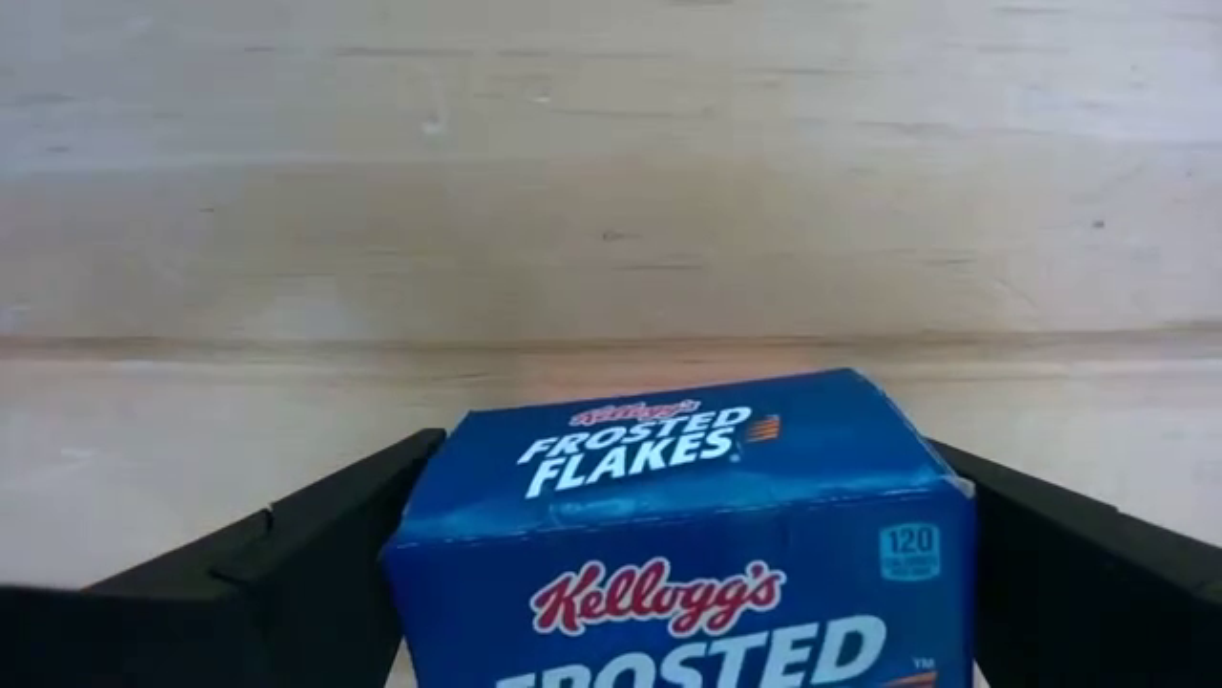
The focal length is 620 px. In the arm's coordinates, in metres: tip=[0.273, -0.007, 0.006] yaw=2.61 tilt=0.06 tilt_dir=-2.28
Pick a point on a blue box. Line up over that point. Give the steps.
Blue box: at (711, 536)
Going straight down, the gripper lands at: (673, 458)
Gap right in the picture ≈ 0.001 m
Gap up in the picture ≈ 0.008 m (measured in the arm's xy plane; from this camera angle, the point appears below the landing spot)
Picture right, in the arm's axes = (cos(yaw), sin(yaw)) = (cos(2.61), sin(2.61)) = (-0.862, 0.507)
Picture up, in the arm's axes = (-sin(yaw), cos(yaw)) = (-0.507, -0.862)
Move = gap right · picture right + gap up · picture up = 0.001 · (-0.862, 0.507) + 0.008 · (-0.507, -0.862) = (-0.005, -0.006) m
Goal = tip + move = (0.273, -0.007) + (-0.005, -0.006) = (0.268, -0.013) m
Length of the move = √((-0.005)² + (-0.006)²) = 0.008 m
Lined up before the move (within 0.02 m)? 0.008 < 0.02, so yes
